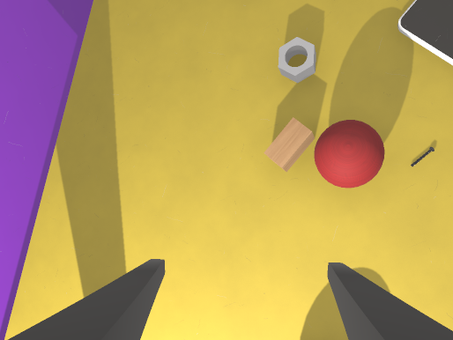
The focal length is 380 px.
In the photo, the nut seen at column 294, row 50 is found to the right of the gripper.
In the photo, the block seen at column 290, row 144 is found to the right of the gripper.
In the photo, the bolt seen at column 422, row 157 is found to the right of the gripper.
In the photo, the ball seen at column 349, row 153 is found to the right of the gripper.
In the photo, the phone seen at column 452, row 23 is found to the right of the gripper.
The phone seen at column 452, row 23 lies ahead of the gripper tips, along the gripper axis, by 0.272 m.
